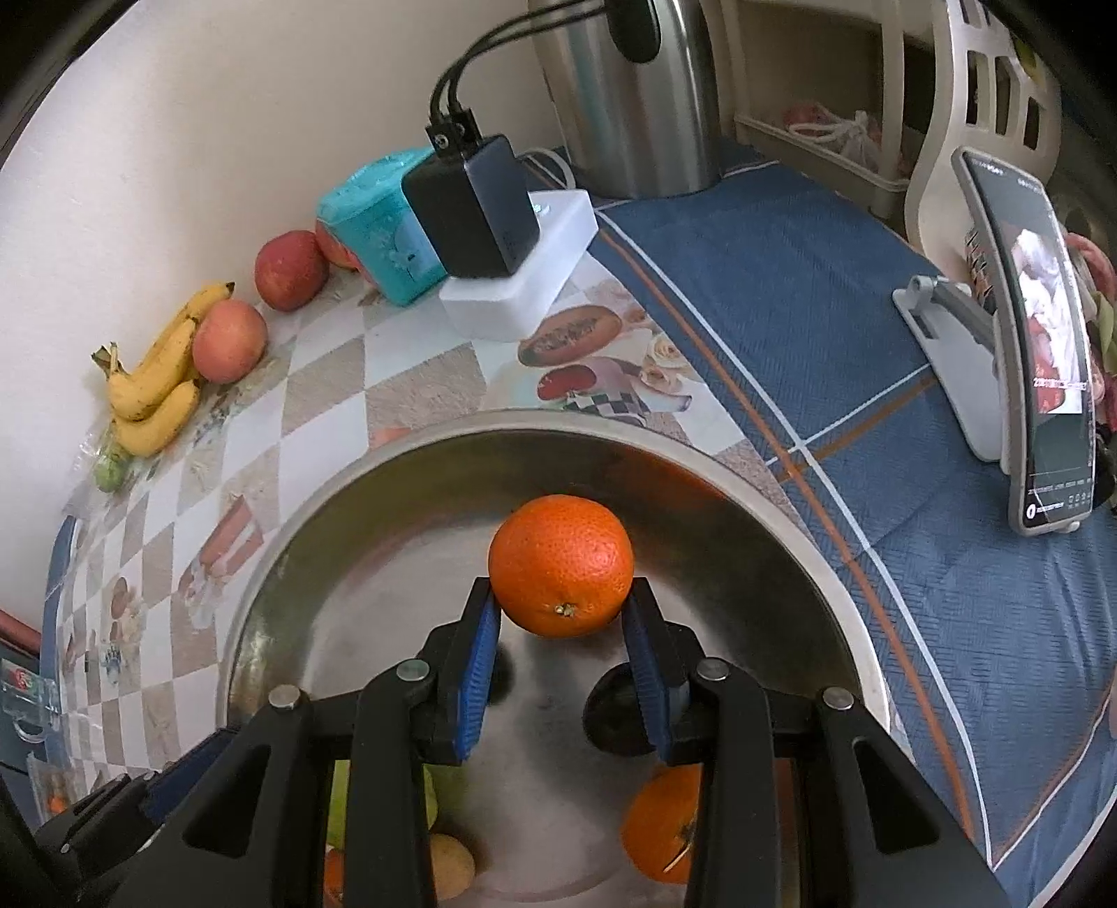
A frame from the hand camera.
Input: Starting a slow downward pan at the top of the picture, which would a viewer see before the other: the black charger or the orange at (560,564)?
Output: The black charger
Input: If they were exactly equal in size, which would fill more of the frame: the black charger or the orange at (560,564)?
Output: The orange
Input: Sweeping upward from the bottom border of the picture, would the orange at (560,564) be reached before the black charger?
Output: Yes
